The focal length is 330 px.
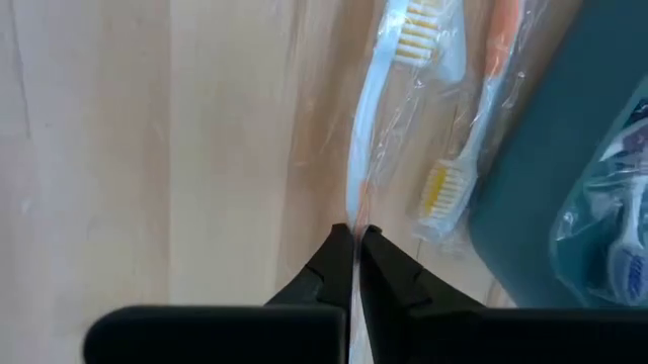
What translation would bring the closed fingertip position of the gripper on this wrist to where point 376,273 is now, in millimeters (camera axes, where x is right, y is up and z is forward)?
(2, -3, -32)

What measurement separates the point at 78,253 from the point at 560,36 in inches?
7.91

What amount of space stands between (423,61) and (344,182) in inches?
2.13

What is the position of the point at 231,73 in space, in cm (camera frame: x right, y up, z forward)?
(-3.2, 3.8, 11.2)

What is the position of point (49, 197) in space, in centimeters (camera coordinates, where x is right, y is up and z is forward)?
(-9.7, -0.5, 11.5)

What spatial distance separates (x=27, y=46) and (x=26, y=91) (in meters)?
0.014

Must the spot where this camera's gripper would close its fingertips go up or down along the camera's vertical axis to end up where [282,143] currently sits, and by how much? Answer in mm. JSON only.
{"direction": "up", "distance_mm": 34}

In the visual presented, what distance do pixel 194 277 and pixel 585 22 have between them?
0.578 feet

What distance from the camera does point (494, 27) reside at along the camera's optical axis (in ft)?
0.392

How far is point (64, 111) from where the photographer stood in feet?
0.351

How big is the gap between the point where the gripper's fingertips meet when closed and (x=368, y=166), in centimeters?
3.3

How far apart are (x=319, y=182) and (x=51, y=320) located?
120 mm

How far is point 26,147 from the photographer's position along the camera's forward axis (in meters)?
0.108

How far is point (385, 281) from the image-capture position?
7.0cm

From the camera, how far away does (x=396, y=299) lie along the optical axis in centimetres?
6.3

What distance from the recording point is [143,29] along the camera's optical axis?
0.340 feet

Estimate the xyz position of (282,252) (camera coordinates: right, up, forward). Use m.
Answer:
(-0.017, -0.029, 0.138)

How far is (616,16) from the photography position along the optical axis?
105 mm

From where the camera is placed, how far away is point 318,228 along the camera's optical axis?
0.451ft

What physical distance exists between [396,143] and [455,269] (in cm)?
7.0

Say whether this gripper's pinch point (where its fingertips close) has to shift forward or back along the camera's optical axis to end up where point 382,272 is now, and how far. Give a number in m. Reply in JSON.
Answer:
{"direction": "back", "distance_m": 0.036}

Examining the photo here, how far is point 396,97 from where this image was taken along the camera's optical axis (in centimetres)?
12.3
